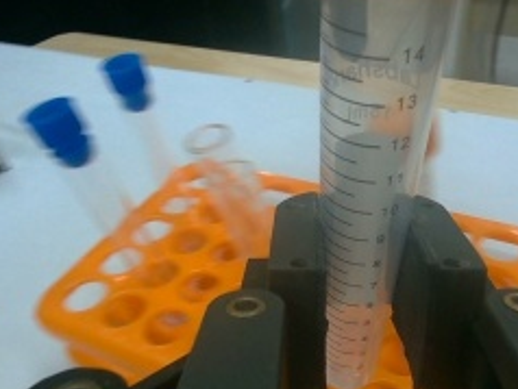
What is the longest dimension of the blue cap at <125, 66>? -> 2.2 cm
Could you estimate how far the blue cap at <125, 66> is from the camera? -> 18.6 cm
In this image, is the blue cap at <125, 66> narrower than 4 cm? Write 1 for yes and 0 for no. -> 1
